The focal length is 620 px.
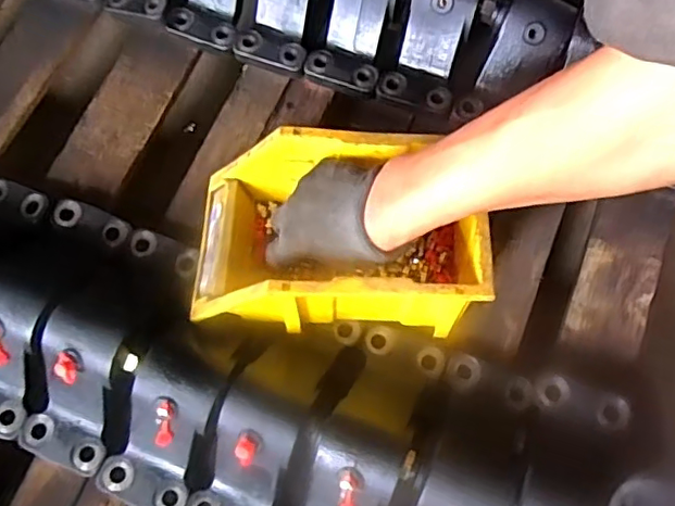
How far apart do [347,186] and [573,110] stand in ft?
0.649

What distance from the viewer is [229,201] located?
23.13 inches

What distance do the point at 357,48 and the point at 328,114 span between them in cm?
7.6

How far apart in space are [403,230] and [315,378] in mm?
166

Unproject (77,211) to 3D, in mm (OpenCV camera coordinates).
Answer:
(-259, -42, 631)

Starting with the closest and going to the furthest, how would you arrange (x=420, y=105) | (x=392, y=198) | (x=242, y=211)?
(x=392, y=198)
(x=242, y=211)
(x=420, y=105)

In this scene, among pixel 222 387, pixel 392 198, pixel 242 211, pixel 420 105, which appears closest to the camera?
pixel 392 198

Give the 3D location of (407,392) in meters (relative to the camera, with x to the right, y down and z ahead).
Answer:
(0.063, 0.126, 0.557)

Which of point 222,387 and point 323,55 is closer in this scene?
point 222,387

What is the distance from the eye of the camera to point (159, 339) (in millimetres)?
533

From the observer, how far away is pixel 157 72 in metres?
0.698

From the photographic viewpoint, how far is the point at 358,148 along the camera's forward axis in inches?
21.08

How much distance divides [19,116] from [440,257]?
0.481m

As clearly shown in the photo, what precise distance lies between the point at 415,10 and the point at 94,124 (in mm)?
363

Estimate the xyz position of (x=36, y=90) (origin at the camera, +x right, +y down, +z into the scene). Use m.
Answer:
(-0.331, -0.179, 0.699)

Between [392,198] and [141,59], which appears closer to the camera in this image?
[392,198]

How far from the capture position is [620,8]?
198mm

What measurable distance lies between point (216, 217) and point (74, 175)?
0.181m

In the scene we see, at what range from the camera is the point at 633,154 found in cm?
34.8

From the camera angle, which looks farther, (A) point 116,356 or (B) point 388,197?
(A) point 116,356

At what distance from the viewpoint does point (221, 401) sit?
1.708ft

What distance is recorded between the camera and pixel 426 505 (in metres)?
0.482

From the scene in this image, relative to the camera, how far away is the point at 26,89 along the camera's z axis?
0.699 meters
